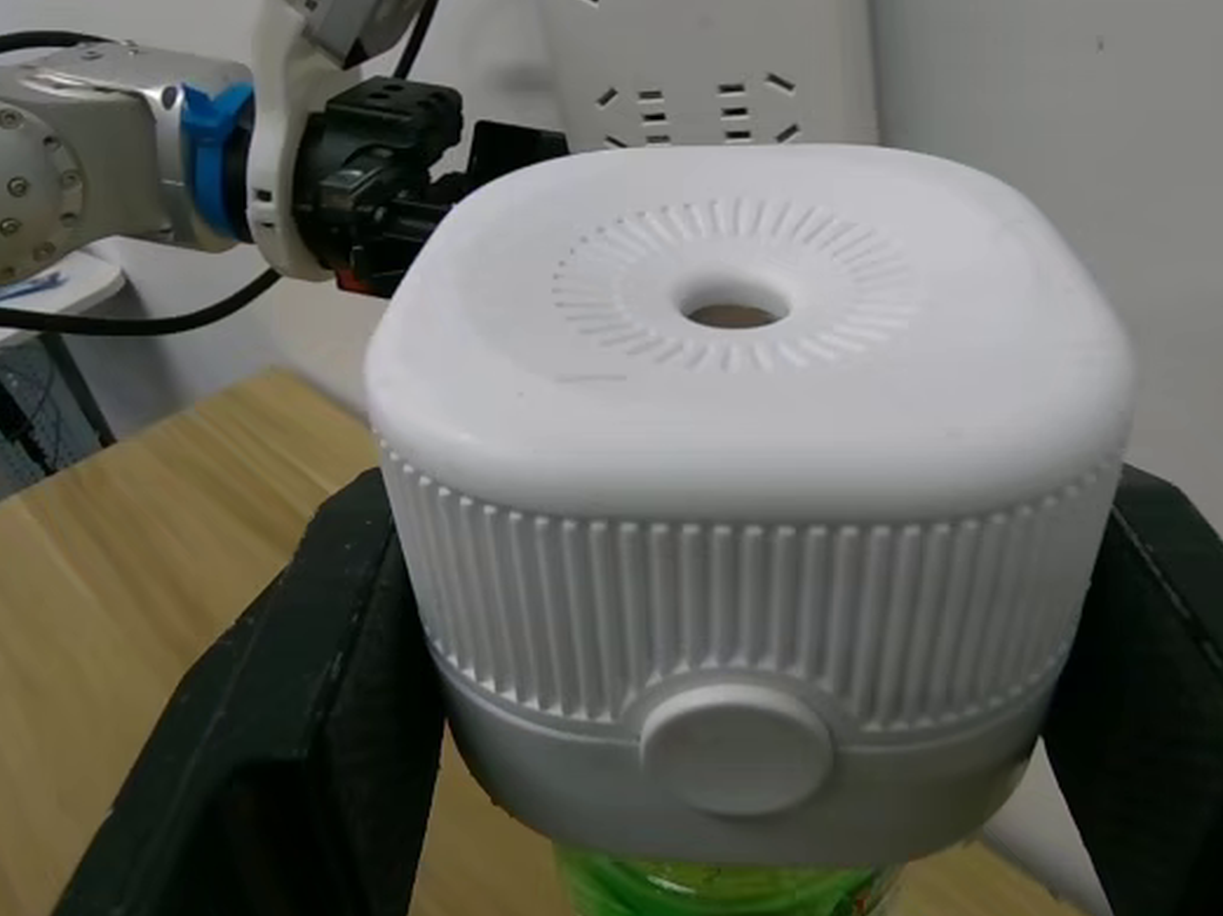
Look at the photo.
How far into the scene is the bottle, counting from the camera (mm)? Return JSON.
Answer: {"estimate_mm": 83}
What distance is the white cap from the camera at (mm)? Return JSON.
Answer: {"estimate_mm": 58}
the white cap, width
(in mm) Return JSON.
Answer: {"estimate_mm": 49}
